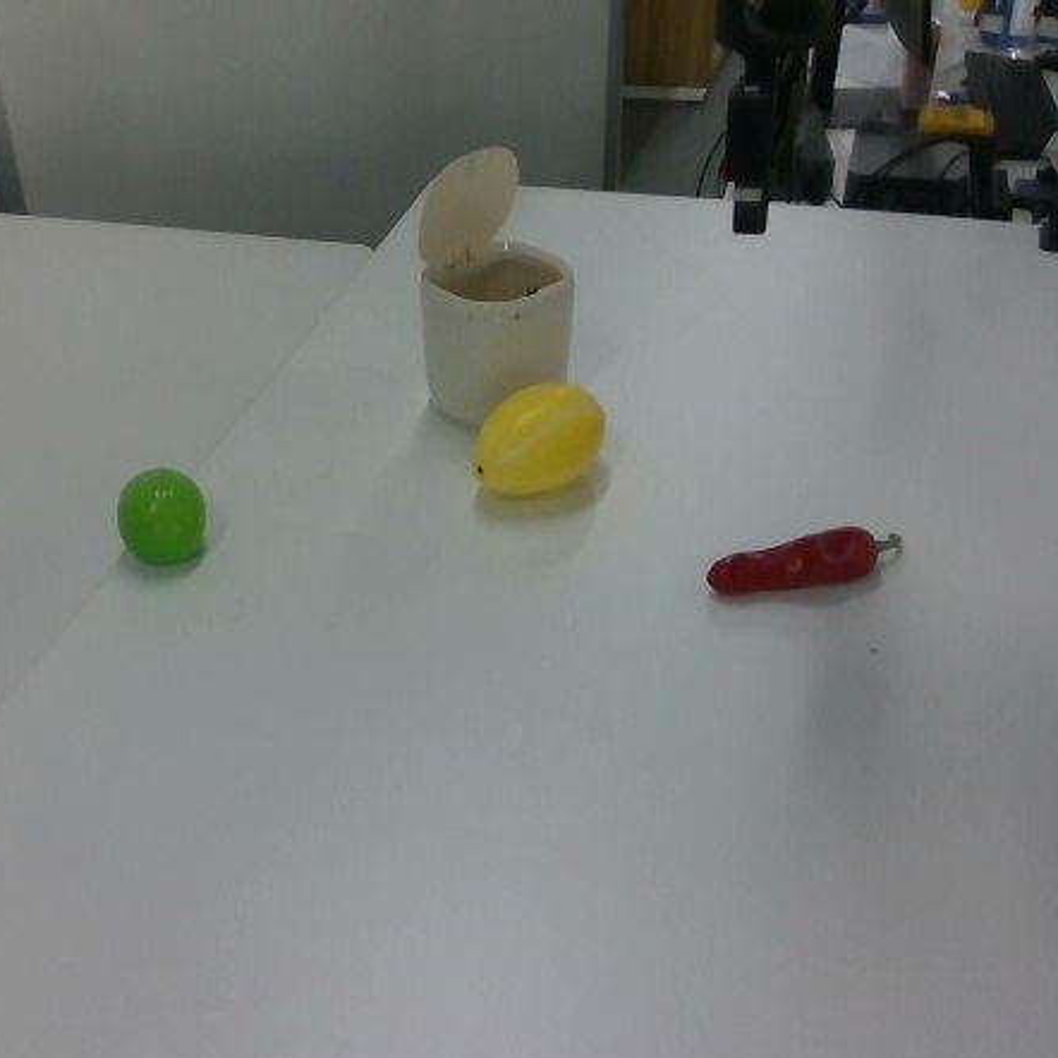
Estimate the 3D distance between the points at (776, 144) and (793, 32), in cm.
7.0
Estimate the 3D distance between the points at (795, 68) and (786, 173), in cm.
9.4
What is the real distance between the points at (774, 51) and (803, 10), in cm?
2.8
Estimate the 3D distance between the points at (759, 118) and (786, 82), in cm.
5.2
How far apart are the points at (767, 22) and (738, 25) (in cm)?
1.9
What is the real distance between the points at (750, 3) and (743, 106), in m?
0.062
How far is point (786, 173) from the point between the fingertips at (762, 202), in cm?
4.5
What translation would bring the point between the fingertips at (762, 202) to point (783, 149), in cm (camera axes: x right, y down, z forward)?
2.0, -4.1, 1.6
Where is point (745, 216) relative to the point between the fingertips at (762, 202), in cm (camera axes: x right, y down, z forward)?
-2.4, 2.1, -4.6
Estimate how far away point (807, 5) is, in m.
0.901
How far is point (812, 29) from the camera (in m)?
0.911
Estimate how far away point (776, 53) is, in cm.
91.7
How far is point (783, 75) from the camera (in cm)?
94.2
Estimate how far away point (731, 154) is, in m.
0.930
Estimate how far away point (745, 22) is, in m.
0.914
